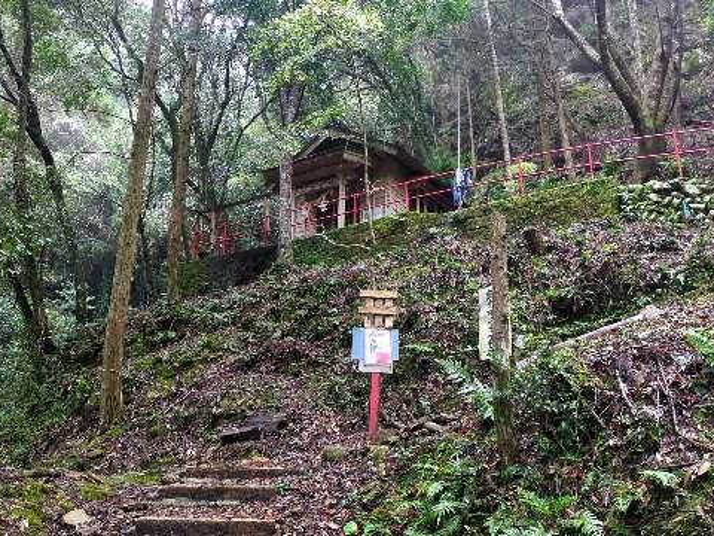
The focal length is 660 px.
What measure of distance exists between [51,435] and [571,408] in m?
9.89

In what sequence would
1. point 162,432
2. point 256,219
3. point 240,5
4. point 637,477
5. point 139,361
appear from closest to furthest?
1. point 637,477
2. point 162,432
3. point 139,361
4. point 240,5
5. point 256,219

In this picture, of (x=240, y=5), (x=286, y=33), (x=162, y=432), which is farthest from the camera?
(x=240, y=5)

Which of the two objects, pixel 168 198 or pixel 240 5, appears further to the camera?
pixel 168 198

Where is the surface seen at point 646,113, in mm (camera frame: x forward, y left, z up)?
(14615, -6478, 3446)

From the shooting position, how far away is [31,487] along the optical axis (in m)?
6.33

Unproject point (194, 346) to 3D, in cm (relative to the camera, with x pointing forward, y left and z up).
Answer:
(1355, 335, -161)

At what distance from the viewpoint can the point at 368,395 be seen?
976cm

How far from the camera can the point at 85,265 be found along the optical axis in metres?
29.0

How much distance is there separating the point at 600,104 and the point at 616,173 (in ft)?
29.9

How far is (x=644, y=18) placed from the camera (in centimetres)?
2732

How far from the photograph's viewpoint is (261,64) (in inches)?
889

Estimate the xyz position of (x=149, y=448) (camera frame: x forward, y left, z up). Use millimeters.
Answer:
(9762, 3069, -2674)

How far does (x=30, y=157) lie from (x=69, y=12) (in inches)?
173

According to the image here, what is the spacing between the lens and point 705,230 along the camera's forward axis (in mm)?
11060

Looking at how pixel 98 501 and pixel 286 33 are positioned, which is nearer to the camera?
pixel 98 501

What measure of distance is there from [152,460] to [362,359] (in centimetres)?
349

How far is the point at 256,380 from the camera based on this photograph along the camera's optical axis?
11.4 m

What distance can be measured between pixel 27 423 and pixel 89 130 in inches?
951

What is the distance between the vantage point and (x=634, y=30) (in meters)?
16.6

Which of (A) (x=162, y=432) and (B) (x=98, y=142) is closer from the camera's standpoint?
(A) (x=162, y=432)

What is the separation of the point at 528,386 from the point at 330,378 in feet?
18.9

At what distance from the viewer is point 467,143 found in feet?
88.2
